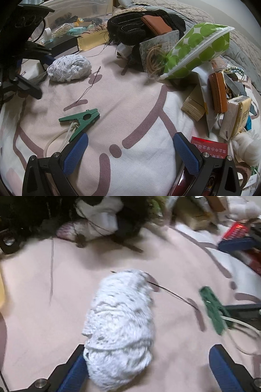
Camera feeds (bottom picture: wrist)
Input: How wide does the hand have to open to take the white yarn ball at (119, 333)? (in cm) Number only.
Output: 5.2
